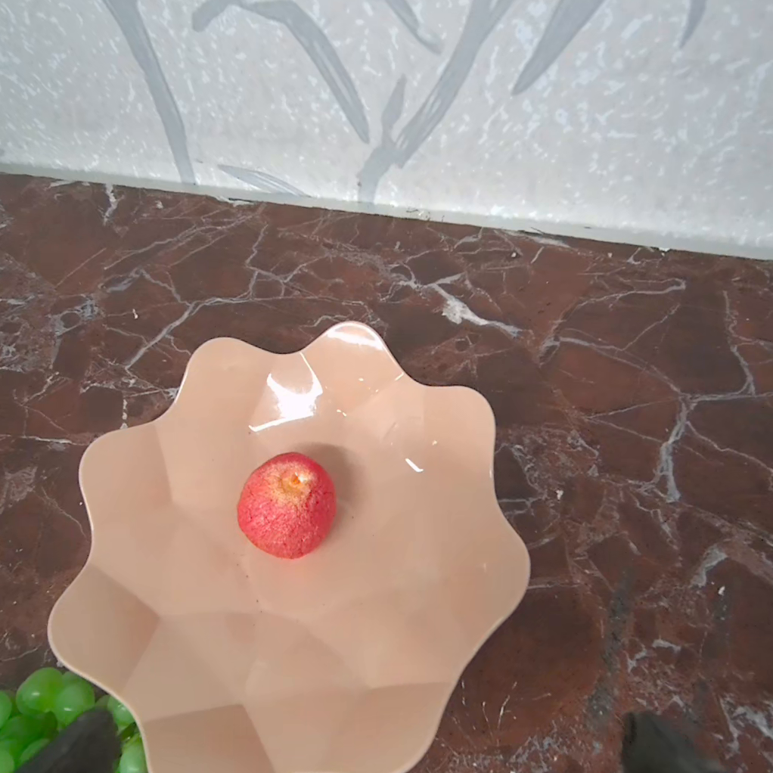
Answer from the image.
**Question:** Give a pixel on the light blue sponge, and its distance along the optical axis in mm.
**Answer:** Not in the image.

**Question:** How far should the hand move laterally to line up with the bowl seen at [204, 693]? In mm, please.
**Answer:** left: 79

